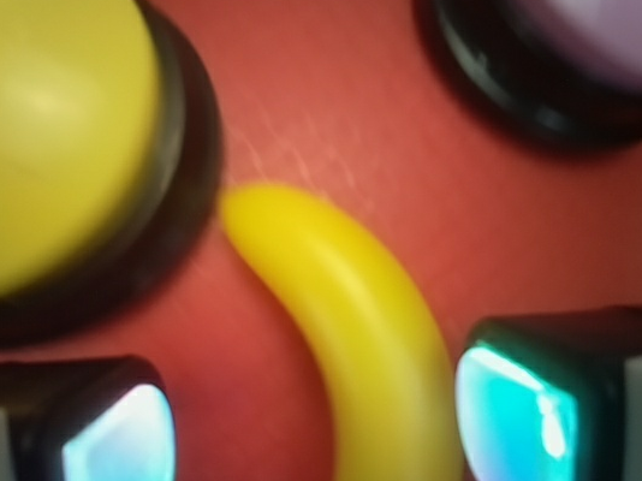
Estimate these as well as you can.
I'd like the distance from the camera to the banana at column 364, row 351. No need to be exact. 8 centimeters
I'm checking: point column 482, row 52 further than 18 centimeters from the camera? nope
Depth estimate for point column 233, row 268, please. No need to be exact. 10 centimeters
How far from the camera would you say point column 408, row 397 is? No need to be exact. 8 centimeters
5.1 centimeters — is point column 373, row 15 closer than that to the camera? nope
